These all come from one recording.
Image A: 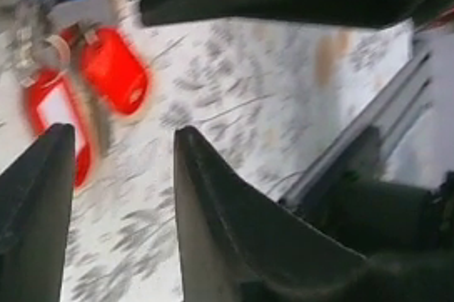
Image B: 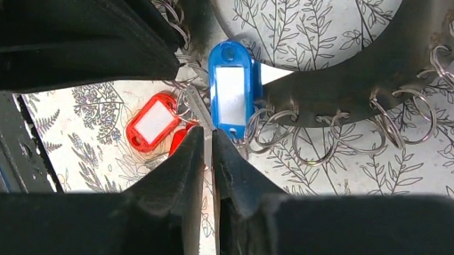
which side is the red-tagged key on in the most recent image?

left

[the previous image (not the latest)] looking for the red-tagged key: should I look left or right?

left

